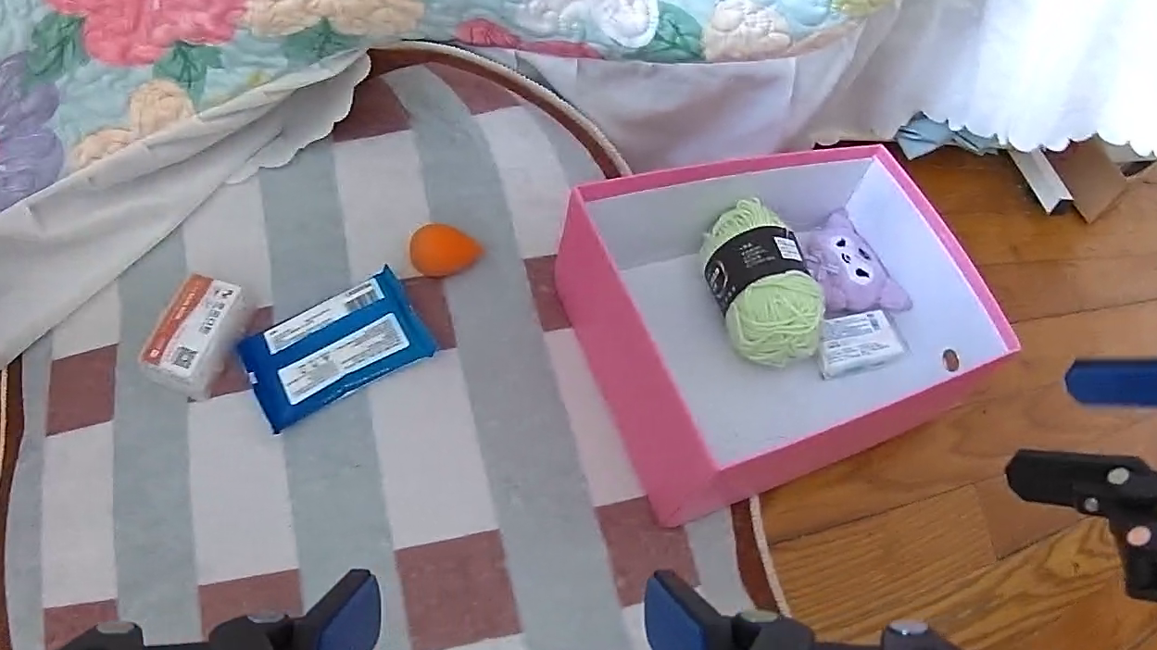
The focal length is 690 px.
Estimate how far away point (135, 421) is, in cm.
45.7
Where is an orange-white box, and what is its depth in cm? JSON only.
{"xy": [194, 322], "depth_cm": 45.6}
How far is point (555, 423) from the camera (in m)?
0.468
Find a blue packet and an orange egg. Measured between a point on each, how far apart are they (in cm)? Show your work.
Blue packet: at (337, 348), depth ≈ 46.2 cm
Orange egg: at (444, 248), depth ≈ 49.0 cm
Gap in the image plane ≈ 10.3 cm
Depth gap = 49.0 - 46.2 = 2.8 cm
Total distance = sqrt(gap in the image plane^2 + depth gap^2) = sqrt(10.3^2 + 2.8^2) = 10.7 cm
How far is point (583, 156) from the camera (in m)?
0.495
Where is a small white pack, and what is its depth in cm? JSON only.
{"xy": [862, 345], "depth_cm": 48.3}
